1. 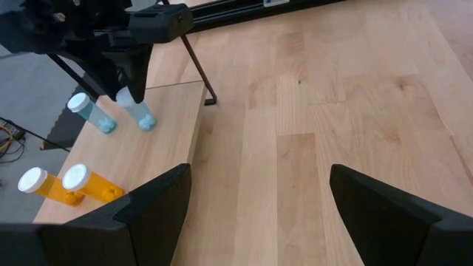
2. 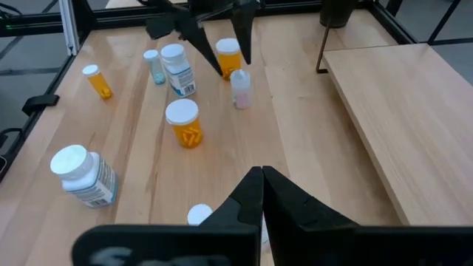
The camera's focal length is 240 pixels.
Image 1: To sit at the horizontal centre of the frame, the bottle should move right.
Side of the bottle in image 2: left.
